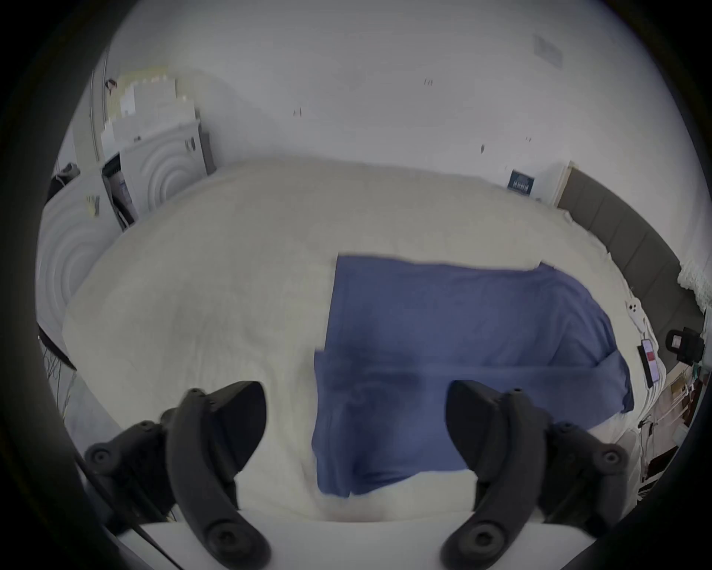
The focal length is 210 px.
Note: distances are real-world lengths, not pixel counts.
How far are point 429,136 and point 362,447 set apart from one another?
118.9 centimetres

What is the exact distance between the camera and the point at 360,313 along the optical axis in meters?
0.295

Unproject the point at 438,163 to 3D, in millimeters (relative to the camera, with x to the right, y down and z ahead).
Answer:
(434, -644, 935)

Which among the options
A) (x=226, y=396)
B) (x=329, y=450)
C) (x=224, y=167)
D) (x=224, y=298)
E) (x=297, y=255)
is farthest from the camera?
(x=224, y=167)

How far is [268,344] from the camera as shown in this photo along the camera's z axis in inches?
9.98

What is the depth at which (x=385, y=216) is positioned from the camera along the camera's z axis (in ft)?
1.594

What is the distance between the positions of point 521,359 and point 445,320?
0.142 meters

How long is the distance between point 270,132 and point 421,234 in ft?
3.487

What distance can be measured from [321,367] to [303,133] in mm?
1148

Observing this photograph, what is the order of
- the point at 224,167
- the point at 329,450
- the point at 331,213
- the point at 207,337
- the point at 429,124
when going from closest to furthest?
1. the point at 329,450
2. the point at 207,337
3. the point at 331,213
4. the point at 429,124
5. the point at 224,167

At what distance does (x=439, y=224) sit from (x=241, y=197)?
0.588 metres

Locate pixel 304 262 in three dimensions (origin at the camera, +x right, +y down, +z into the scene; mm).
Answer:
(-92, -41, 362)

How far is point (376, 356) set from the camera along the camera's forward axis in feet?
0.823

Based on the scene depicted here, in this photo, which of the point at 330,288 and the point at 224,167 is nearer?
the point at 330,288

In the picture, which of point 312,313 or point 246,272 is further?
point 246,272

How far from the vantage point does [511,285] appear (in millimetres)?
349

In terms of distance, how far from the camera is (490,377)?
22.7 cm

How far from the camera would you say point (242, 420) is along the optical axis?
0.217 ft

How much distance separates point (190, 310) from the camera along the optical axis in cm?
27.7

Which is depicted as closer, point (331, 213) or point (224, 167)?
point (331, 213)

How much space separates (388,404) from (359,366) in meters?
0.058

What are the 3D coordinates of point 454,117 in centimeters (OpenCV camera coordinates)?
(48.6, -83.2, 74.5)

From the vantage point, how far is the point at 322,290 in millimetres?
321
